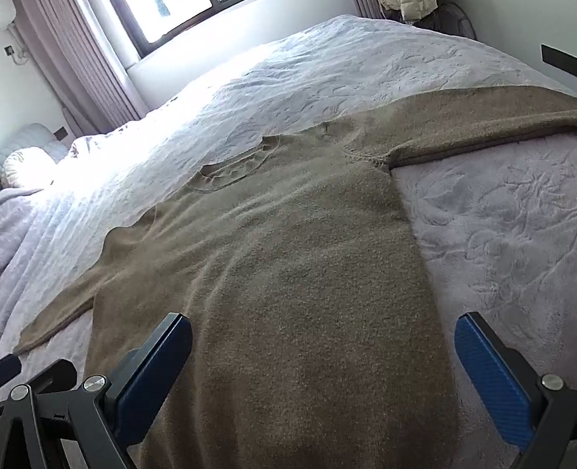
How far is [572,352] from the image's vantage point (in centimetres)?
11.7

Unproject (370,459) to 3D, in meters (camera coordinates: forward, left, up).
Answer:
(0.146, -0.044, -0.134)

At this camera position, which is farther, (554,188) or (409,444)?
(554,188)

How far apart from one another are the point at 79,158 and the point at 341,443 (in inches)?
69.83

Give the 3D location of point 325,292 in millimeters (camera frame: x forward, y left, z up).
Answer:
(228, -27, -43)

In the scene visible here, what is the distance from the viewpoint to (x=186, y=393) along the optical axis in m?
0.215

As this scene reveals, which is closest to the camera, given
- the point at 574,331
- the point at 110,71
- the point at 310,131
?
the point at 574,331

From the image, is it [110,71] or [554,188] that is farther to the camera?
[110,71]

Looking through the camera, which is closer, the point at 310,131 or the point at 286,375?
the point at 286,375

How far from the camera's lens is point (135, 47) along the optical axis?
1.899 m

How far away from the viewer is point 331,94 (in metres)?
0.514

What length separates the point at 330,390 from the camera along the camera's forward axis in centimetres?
17.8

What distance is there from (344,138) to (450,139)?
16.1cm

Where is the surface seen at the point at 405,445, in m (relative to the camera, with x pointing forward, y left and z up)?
(0.141, -0.063, -0.123)

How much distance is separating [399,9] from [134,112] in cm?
192.7

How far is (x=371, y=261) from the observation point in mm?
229

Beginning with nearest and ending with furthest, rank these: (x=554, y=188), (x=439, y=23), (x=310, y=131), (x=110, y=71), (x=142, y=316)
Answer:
(x=554, y=188), (x=142, y=316), (x=310, y=131), (x=439, y=23), (x=110, y=71)

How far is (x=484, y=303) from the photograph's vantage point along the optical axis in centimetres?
16.7

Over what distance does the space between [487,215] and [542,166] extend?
0.241 feet

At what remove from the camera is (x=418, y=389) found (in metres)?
0.156

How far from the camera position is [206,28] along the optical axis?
1.753 metres

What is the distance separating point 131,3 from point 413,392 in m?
2.777

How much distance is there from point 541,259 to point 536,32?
1.424 metres
